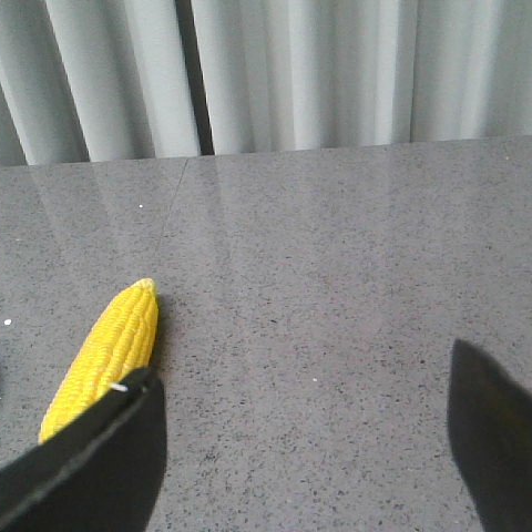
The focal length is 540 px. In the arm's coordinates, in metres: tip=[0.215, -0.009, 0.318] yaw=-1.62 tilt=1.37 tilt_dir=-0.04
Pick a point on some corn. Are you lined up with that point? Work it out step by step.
Corn: at (104, 357)
Where the gripper would land, going straight down: below the picture
Error right in the picture ≈ -0.147 m
Error up in the picture ≈ 0.191 m
Picture right, in the arm's axes = (cos(yaw), sin(yaw)) = (cos(-1.62), sin(-1.62)) = (-0.049, -0.999)
Picture up, in the arm's axes = (-sin(yaw), cos(yaw)) = (0.999, -0.049)
Move = error right * picture right + error up * picture up = -0.147 * (-0.049, -0.999) + 0.191 * (0.999, -0.049) = (0.198, 0.137) m
New position = tip + move = (0.215, -0.009) + (0.198, 0.137) = (0.413, 0.128) m
Length of the move = sqrt(0.198^2 + 0.137^2) = 0.241 m
Lined up (within 0.02 m)? 0.241 >= 0.02, so no
